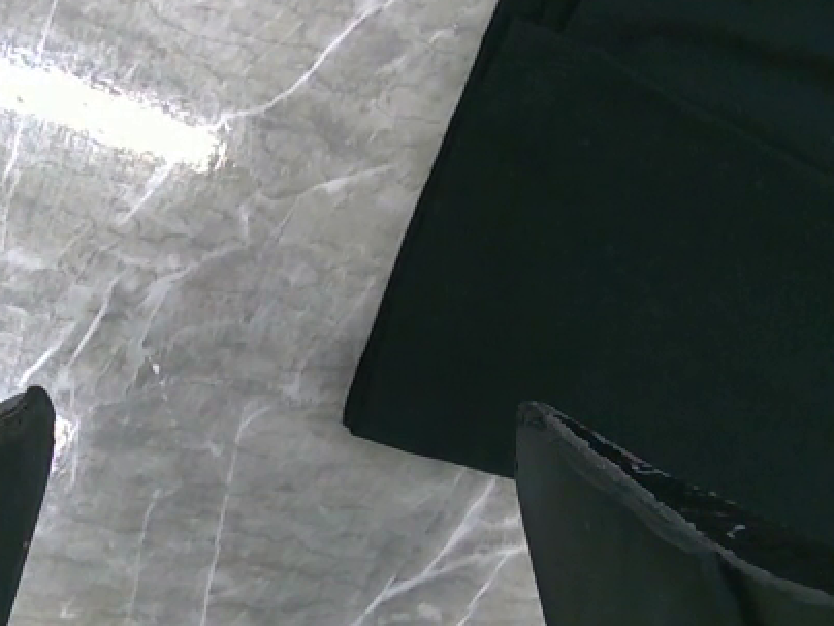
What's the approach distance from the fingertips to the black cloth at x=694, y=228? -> Around 113 mm
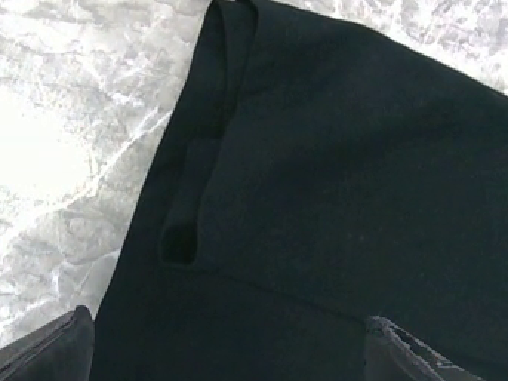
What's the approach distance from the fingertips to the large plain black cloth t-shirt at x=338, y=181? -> Around 126 mm
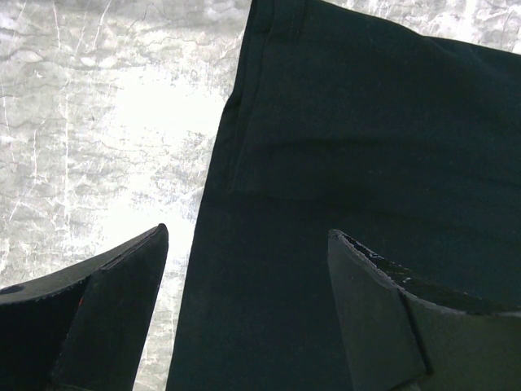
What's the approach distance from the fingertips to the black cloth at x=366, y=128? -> Around 109 mm
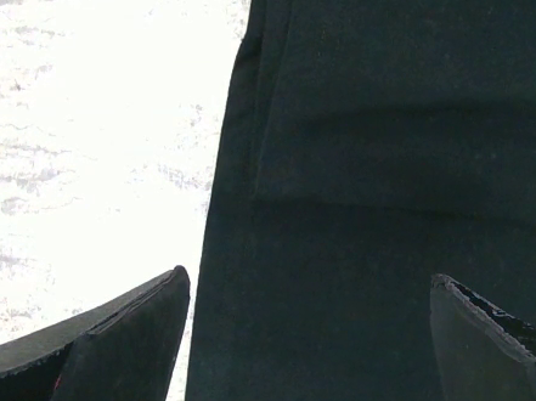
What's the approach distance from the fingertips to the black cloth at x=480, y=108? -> Around 101 mm
